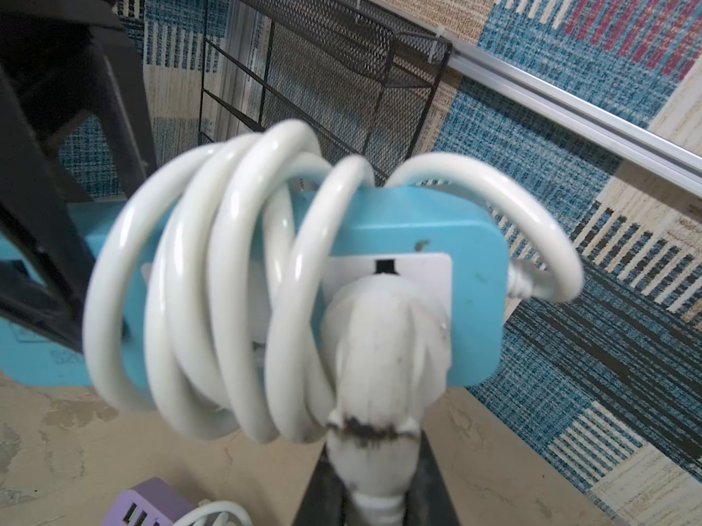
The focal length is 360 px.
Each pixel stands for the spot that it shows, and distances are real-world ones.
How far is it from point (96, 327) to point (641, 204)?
49.0 centimetres

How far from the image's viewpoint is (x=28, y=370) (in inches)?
4.91

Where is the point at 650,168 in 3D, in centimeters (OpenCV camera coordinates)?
(29.7, -8.7, 34.0)

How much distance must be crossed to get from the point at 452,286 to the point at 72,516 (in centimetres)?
37.8

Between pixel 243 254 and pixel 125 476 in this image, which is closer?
pixel 243 254

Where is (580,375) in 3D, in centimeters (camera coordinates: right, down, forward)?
(30.7, 14.0, 47.0)

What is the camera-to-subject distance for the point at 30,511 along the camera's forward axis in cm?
30.4

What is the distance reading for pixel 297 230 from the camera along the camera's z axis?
86 millimetres

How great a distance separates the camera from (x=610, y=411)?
45.7 centimetres

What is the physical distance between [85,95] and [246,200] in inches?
3.31

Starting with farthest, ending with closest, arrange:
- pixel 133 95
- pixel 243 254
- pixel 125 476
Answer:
1. pixel 125 476
2. pixel 133 95
3. pixel 243 254

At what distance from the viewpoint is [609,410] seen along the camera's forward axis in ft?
1.503

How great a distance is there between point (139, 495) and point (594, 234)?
50.8cm

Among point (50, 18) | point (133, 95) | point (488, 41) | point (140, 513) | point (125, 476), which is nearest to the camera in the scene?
point (50, 18)

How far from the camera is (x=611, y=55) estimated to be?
36.3 cm

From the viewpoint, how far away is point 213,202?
7.8 cm

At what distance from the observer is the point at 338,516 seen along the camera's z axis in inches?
2.63

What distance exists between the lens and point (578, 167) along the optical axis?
413mm

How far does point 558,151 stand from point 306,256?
17.79 inches

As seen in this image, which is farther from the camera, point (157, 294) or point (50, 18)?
point (50, 18)

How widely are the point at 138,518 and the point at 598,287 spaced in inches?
19.89

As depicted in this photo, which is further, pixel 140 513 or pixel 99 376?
pixel 140 513

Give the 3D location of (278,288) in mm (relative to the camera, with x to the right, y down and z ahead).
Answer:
(-14, 5, 75)
